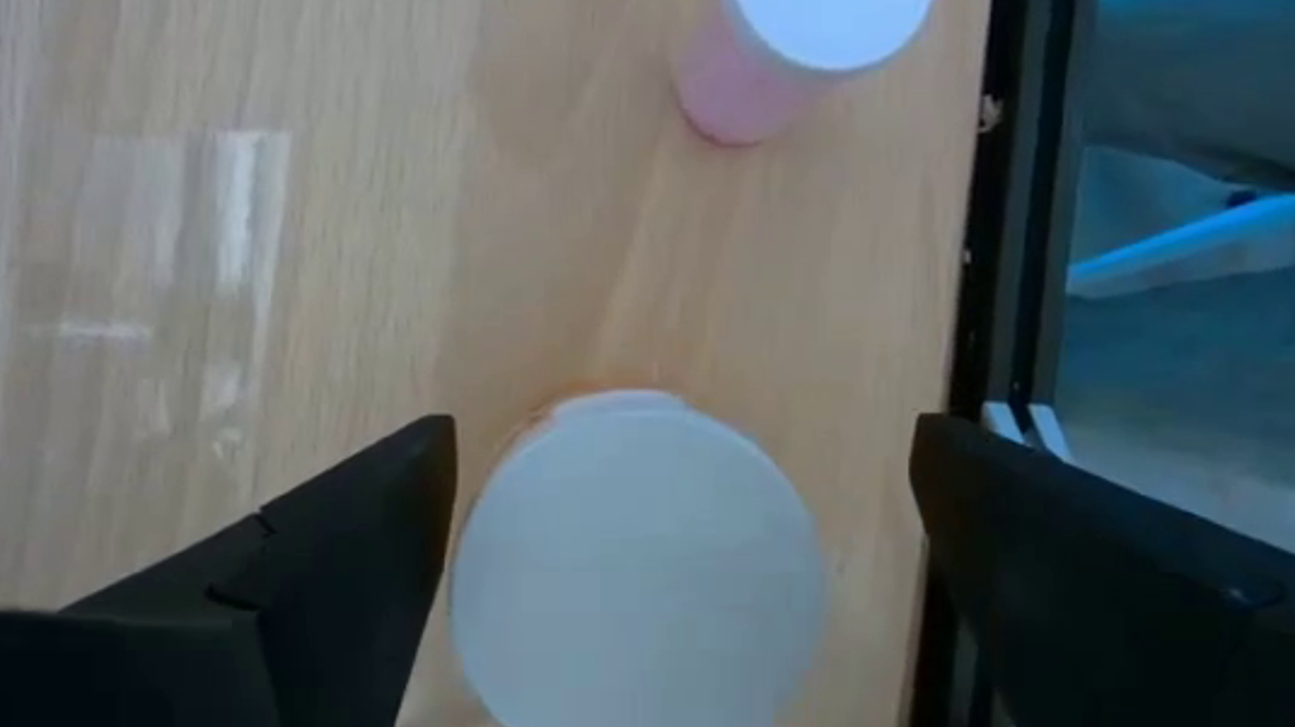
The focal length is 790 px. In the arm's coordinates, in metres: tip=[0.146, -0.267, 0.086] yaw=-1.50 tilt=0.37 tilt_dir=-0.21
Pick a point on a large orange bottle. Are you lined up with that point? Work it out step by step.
Large orange bottle: at (636, 566)
Spot straight below the gripper: (678, 455)
Error right in the picture ≈ -0.008 m
Error up in the picture ≈ -0.010 m
Picture right, in the arm's axes = (cos(yaw), sin(yaw)) = (cos(-1.50), sin(-1.50)) = (0.071, -0.997)
Picture up, in the arm's axes = (-sin(yaw), cos(yaw)) = (0.997, 0.071)
Move = error right · picture right + error up · picture up = -0.008 · (0.071, -0.997) + (-0.010) · (0.997, 0.071) = (-0.011, 0.007) m
Goal = tip + move = (0.146, -0.267) + (-0.011, 0.007) = (0.135, -0.260) m
Distance to move = √((-0.011)² + 0.007²) = 0.013 m
Lined up (within 0.02 m)? 0.013 < 0.02, so yes
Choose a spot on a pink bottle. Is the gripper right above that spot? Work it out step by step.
Pink bottle: at (793, 8)
Spot straight below the gripper: (678, 455)
Error right in the picture ≈ 0.012 m
Error up in the picture ≈ 0.057 m
Picture right, in the arm's axes = (cos(yaw), sin(yaw)) = (cos(-1.50), sin(-1.50)) = (0.071, -0.997)
Picture up, in the arm's axes = (-sin(yaw), cos(yaw)) = (0.997, 0.071)
Move = error right · picture right + error up · picture up = 0.012 · (0.071, -0.997) + 0.057 · (0.997, 0.071) = (0.058, -0.008) m
Goal = tip + move = (0.146, -0.267) + (0.058, -0.008) = (0.204, -0.275) m
Distance to move = √(0.058² + (-0.008)²) = 0.059 m
Lined up (within 0.02 m)? 0.059 ≥ 0.02, so no
